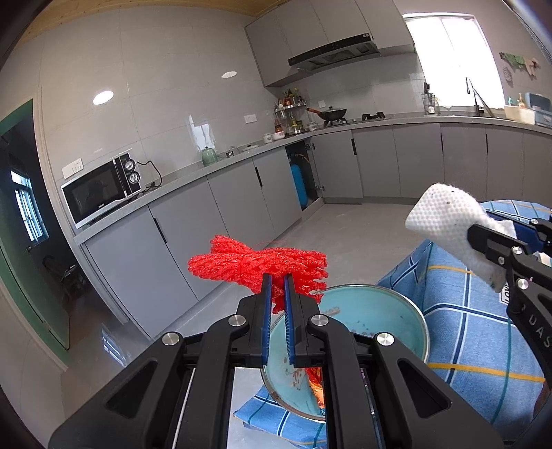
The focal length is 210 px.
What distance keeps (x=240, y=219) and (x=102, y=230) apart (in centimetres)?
87.0

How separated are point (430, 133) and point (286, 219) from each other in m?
1.427

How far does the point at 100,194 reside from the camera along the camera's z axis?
0.818 m

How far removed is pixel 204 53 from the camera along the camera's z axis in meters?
1.524

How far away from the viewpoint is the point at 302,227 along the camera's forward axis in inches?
74.64

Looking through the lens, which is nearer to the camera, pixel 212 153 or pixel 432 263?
pixel 432 263

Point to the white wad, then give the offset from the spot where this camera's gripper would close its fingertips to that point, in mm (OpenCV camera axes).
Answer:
(445, 221), offset (125, -39, -10)

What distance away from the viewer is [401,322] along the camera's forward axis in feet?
0.847

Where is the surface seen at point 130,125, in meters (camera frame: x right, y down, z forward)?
(-1.105, -0.764, 1.194)

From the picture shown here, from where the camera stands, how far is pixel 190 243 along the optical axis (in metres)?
1.131

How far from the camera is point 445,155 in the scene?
123.9 cm

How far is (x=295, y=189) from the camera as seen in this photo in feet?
5.991

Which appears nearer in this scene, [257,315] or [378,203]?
[257,315]

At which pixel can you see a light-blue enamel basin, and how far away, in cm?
[376,311], 30.0 cm

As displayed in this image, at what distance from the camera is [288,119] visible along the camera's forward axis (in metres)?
2.395

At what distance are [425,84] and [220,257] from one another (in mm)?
2385

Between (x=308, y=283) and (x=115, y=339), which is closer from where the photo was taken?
(x=308, y=283)

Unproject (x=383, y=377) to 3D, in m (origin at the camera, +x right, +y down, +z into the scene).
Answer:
(0.035, 0.049, 0.050)

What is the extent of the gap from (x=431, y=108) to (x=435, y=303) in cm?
220.8
